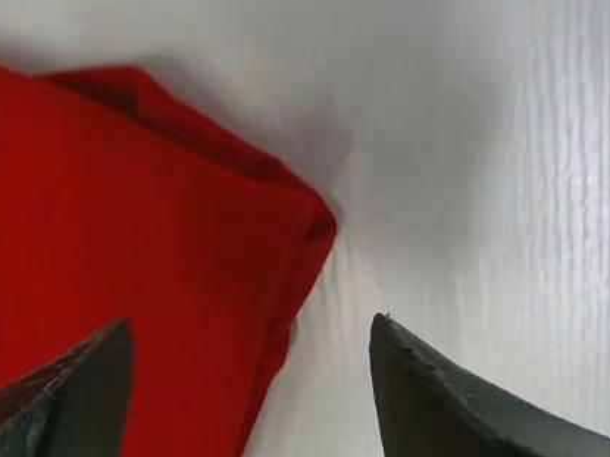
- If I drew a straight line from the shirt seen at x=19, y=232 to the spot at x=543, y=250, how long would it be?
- 16.8cm.
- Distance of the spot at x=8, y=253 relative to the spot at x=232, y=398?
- 9.4cm.
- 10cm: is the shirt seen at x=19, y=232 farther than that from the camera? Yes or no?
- Yes.
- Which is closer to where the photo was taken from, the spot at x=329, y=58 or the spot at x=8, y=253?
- The spot at x=329, y=58.
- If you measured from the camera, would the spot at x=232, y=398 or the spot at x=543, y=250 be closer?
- The spot at x=543, y=250.
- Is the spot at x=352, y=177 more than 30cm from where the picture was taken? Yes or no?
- No.
